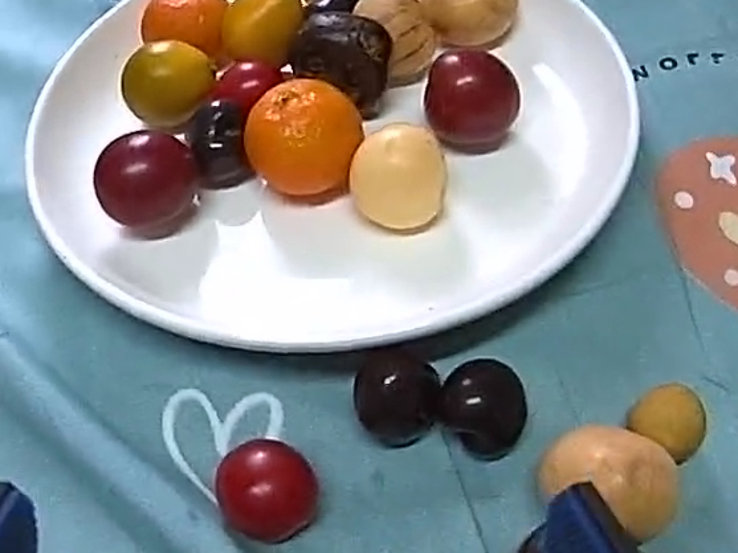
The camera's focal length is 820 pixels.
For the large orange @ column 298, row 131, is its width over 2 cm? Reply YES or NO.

YES

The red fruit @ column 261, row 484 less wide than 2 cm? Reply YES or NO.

NO

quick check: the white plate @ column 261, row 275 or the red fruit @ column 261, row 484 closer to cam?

The red fruit

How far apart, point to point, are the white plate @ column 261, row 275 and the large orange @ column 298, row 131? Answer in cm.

Around 5.6 cm

